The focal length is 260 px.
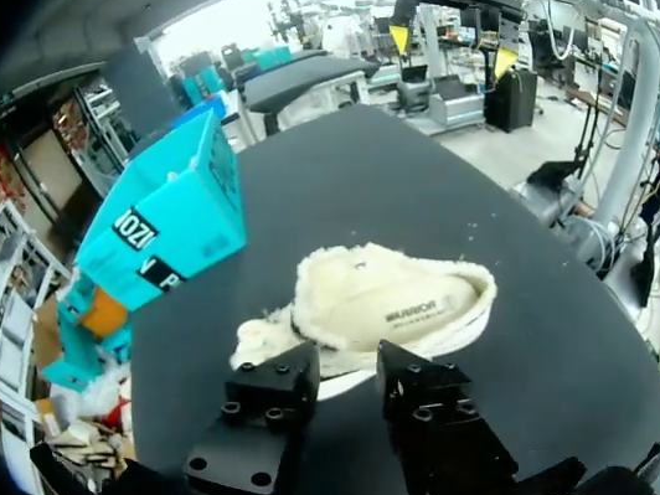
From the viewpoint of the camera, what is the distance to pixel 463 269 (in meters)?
0.23

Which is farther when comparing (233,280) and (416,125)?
(416,125)

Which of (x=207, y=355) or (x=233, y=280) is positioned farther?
(x=233, y=280)

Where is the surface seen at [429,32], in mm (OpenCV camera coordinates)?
(725, -1659, 1399)

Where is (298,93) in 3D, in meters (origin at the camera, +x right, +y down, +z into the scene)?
(-0.161, -0.731, 1.092)

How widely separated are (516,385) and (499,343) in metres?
0.05

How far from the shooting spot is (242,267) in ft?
1.25

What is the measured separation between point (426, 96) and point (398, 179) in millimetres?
2109

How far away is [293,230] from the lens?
399 millimetres

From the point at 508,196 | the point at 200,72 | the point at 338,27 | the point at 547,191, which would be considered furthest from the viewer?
the point at 338,27

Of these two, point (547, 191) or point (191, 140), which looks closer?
point (191, 140)

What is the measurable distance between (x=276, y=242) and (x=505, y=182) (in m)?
1.55

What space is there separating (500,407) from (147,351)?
0.48 m

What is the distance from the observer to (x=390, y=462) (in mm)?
173

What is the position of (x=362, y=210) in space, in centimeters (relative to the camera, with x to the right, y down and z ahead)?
(4.9, -5.5, 38.6)

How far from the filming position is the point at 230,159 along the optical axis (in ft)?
1.75

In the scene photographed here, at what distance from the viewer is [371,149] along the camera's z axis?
0.50 m

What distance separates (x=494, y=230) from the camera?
0.981 ft

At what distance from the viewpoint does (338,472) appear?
17.7 centimetres

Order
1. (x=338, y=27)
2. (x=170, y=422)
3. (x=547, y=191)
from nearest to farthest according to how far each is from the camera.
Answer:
(x=170, y=422), (x=547, y=191), (x=338, y=27)

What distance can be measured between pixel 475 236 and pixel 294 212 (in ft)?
0.91

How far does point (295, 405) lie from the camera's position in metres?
0.07

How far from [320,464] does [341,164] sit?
0.47 m
